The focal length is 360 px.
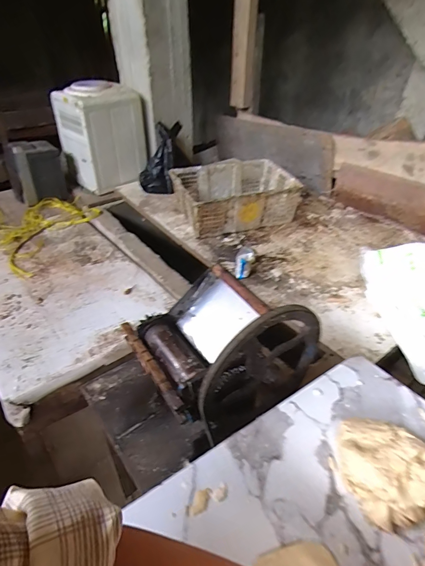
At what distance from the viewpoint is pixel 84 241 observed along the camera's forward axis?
1.45m

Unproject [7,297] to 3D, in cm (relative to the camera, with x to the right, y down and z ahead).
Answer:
(-65.4, 4.5, 114.8)

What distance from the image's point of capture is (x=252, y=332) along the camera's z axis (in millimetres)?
537

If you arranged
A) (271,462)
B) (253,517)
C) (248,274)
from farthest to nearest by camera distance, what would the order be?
(248,274) → (271,462) → (253,517)

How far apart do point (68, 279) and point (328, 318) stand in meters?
0.88

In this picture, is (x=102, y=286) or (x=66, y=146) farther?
(x=66, y=146)

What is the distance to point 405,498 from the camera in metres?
0.41

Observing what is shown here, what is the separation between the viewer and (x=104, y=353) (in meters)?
0.98

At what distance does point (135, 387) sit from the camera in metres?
0.88

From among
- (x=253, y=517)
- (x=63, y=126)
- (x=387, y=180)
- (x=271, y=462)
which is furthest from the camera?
(x=63, y=126)

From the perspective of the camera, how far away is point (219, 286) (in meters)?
0.74

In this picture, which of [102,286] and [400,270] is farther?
[102,286]

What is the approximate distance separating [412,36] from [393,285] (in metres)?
2.04

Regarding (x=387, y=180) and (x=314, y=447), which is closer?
(x=314, y=447)

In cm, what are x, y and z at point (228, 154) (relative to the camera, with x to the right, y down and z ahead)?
(9.9, -79.1, 221.6)

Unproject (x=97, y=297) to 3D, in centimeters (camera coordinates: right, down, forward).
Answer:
(-37.6, 4.6, 117.4)

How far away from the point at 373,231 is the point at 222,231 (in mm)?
610

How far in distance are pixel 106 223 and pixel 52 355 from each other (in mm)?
751

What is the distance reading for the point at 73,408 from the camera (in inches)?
39.04

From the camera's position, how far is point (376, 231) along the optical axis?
1.45m

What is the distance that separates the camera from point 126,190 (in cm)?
177.0

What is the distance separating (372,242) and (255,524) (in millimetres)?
1200

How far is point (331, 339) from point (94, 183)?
139.7 cm
